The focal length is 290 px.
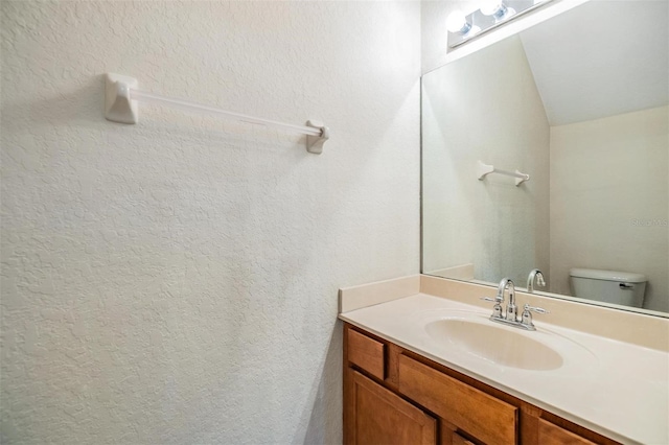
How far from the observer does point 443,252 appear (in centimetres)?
146

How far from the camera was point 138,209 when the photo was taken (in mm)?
774

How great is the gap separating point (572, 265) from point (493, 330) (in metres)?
0.39

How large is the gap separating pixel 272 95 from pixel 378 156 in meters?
0.53

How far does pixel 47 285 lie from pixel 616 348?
1.55 m

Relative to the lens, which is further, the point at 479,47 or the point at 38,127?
the point at 479,47

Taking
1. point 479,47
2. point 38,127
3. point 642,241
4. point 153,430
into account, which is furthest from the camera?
point 479,47

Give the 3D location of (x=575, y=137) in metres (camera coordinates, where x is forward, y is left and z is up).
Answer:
(1.10, -0.91, 0.32)

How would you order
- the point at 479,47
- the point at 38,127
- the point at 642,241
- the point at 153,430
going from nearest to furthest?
the point at 38,127
the point at 153,430
the point at 642,241
the point at 479,47

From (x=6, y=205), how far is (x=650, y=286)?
5.78 ft

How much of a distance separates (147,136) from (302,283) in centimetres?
66

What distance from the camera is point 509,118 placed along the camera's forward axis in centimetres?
131

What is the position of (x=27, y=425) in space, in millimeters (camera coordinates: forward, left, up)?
(658, 696, -462)

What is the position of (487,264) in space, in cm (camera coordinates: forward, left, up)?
(133, -70, -19)

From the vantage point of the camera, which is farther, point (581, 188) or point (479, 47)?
point (479, 47)

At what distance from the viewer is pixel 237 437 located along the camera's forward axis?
93cm

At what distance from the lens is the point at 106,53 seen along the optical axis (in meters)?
0.73

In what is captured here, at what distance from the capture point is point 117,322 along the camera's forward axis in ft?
2.47

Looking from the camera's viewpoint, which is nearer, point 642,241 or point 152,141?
point 152,141

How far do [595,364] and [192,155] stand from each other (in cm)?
126

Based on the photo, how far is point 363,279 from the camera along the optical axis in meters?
1.25

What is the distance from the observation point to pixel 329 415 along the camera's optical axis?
1.14 metres

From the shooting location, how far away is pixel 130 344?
0.77 meters
